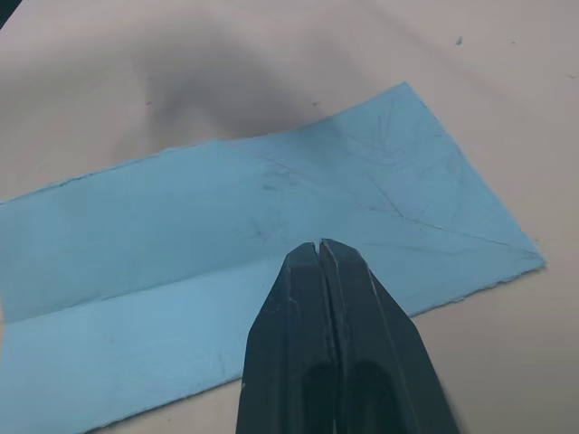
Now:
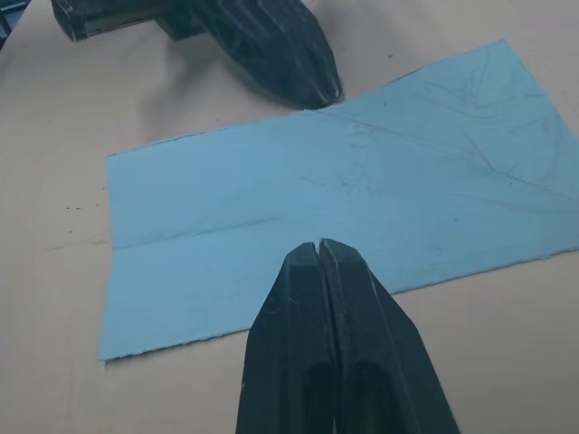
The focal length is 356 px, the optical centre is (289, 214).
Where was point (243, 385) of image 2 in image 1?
on the gripper
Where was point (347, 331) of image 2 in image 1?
on the gripper
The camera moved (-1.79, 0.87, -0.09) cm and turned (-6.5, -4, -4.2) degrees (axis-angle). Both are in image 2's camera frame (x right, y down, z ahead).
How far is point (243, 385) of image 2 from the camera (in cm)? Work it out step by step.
In image 1: it moves with the camera, so can't triangulate
Depth ≈ 5.8 cm
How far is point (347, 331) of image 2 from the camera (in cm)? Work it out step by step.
In image 1: it moves with the camera, so can't triangulate
Depth ≈ 6.3 cm
